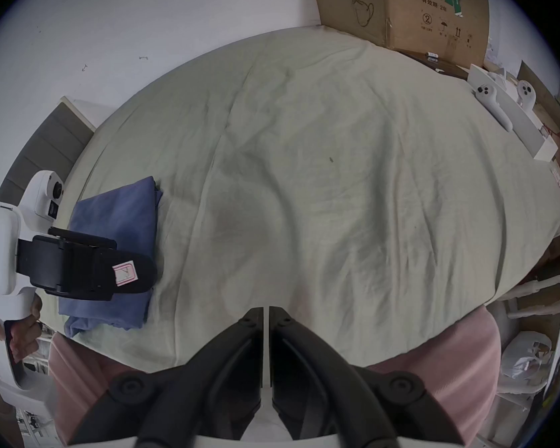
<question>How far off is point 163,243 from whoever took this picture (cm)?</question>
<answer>17.9 cm.</answer>
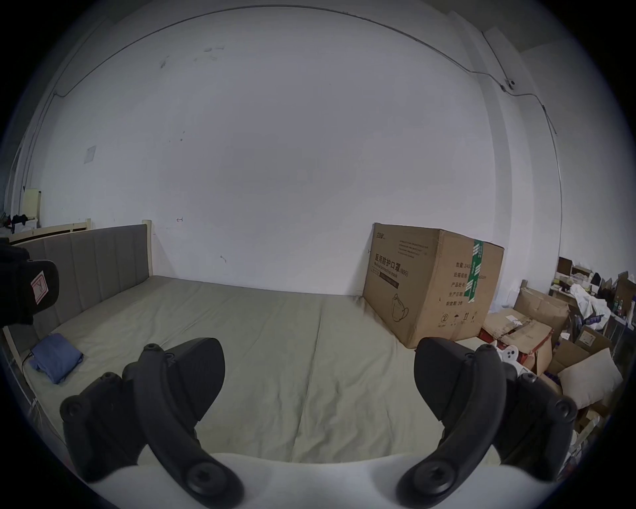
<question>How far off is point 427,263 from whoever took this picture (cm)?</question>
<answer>64.0 cm.</answer>
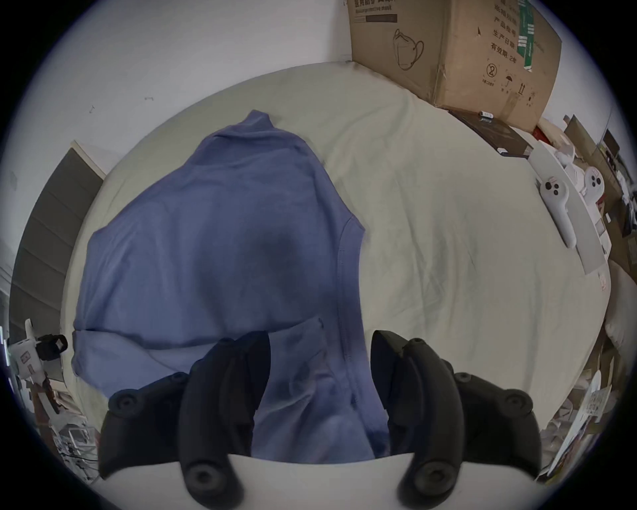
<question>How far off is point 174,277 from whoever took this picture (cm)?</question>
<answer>17.3 cm.</answer>
